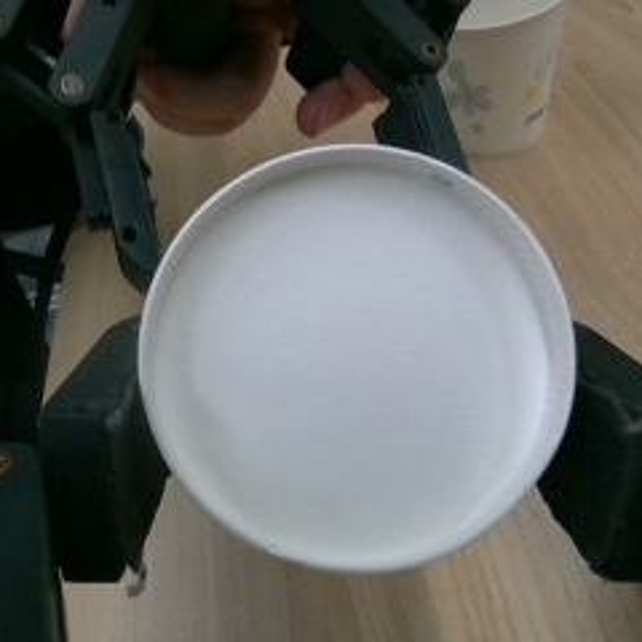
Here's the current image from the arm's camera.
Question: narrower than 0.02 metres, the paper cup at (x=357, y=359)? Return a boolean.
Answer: False

